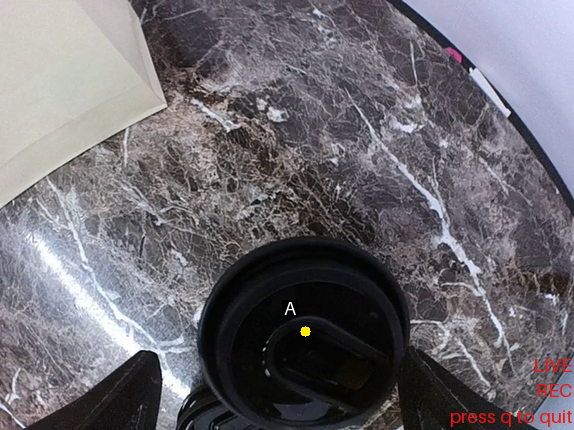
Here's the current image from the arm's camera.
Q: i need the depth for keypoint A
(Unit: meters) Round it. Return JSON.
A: {"estimate_m": 0.10}
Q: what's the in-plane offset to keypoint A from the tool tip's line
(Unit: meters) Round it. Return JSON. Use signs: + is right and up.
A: {"right_m": 0.01, "up_m": 0.01}
